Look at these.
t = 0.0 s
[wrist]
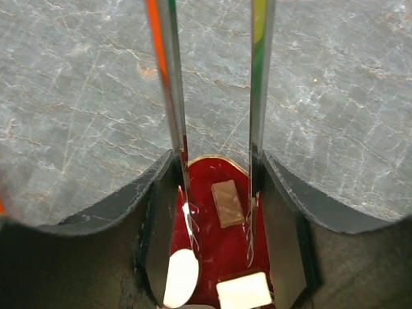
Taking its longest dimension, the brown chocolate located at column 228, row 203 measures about 3.4 centimeters.
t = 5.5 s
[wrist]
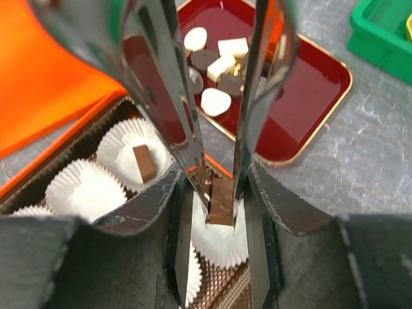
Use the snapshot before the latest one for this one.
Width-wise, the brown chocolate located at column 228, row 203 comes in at 1.9 centimeters.
